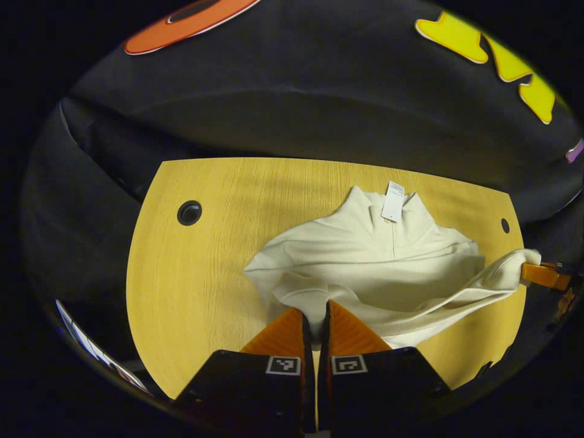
what is distance of the cream zip-neck garment @ (379,255) to the camera
Answer: 272 mm
Give an estimate of the distance between the cream zip-neck garment @ (379,255) and pixel (418,191).
Answer: 189 mm
I want to know how far pixel (247,235) is from the camera.
Answer: 293 mm
